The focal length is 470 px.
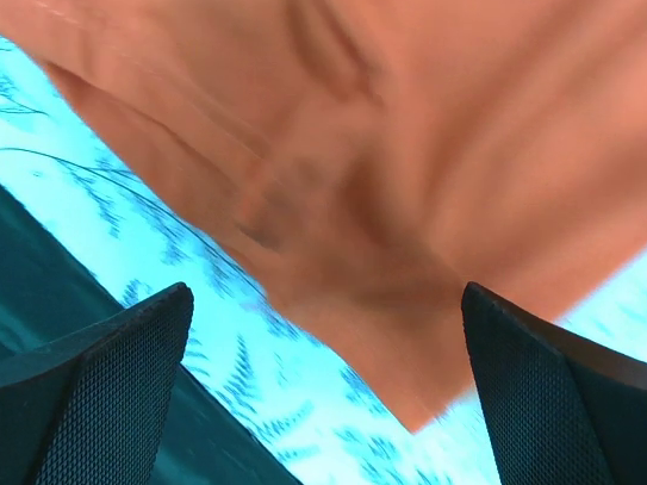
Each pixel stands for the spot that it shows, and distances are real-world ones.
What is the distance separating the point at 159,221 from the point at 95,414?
0.301ft

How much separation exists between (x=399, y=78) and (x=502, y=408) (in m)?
0.093

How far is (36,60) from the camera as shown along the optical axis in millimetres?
130

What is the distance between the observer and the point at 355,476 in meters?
0.220

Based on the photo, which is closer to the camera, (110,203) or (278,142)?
(278,142)

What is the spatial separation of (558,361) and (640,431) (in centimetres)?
2.3

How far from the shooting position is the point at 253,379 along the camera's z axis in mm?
201

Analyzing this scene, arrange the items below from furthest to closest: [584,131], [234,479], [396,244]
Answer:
[234,479] > [396,244] > [584,131]

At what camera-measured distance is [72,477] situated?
0.083m

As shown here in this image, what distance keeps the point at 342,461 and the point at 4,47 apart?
210mm

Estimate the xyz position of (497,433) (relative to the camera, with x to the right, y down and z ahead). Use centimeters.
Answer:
(4.4, 4.8, 11.8)

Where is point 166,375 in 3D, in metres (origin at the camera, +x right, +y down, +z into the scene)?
(-0.043, 0.036, 0.128)

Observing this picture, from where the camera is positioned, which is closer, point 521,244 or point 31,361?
point 31,361

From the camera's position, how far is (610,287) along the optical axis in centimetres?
15.6

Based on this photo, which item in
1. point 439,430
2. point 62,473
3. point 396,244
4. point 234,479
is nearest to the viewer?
point 62,473

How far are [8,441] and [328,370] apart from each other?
13.6 centimetres

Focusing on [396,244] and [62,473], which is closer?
[62,473]

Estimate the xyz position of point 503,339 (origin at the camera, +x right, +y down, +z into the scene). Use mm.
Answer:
(44, 23, 113)

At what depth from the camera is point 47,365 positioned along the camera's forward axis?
0.272 feet

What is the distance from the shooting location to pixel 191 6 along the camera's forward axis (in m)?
0.132

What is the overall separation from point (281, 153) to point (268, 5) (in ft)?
0.142

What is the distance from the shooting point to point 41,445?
74mm

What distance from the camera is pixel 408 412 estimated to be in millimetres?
179
